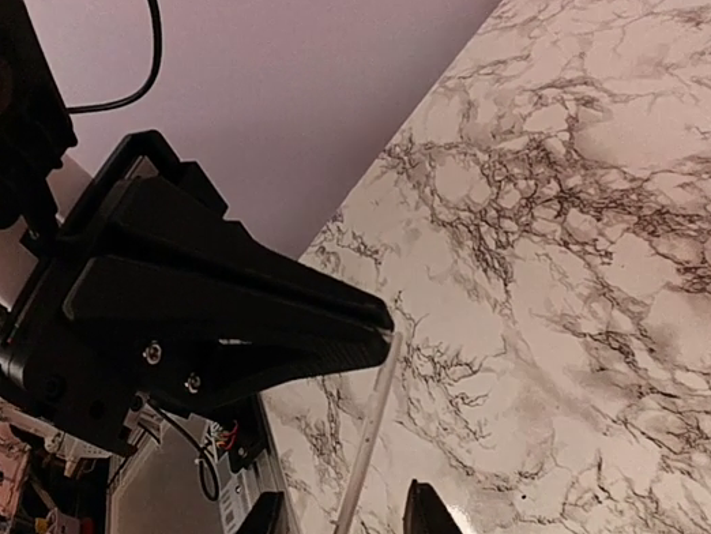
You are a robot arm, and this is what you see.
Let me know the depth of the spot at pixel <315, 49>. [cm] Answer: It's 64.4 cm away.
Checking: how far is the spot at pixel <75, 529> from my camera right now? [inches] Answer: It's 71.9 in away.
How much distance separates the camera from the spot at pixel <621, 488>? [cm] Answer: 22.4 cm or so.
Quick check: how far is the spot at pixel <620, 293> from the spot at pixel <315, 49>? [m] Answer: Looks like 0.547 m.
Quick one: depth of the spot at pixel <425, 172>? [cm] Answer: Around 55.7 cm.
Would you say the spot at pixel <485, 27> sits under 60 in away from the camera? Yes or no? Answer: yes
